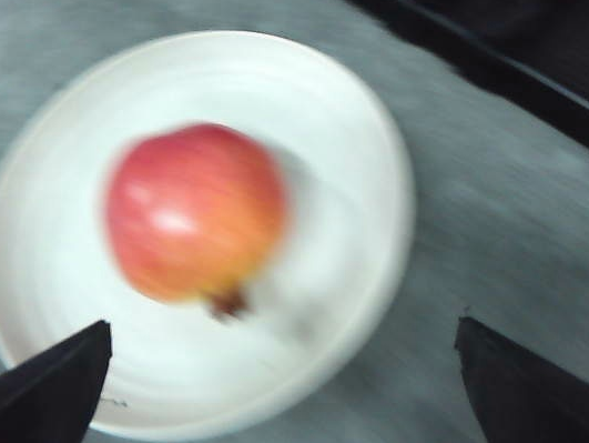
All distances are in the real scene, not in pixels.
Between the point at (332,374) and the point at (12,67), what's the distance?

26.3 centimeters

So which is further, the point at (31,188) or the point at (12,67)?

the point at (12,67)

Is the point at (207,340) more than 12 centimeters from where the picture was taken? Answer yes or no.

yes

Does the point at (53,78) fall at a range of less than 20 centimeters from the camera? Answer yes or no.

no

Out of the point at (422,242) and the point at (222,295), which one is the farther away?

the point at (422,242)

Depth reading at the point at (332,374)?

22.2 centimeters

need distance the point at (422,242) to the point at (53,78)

23.4 centimeters

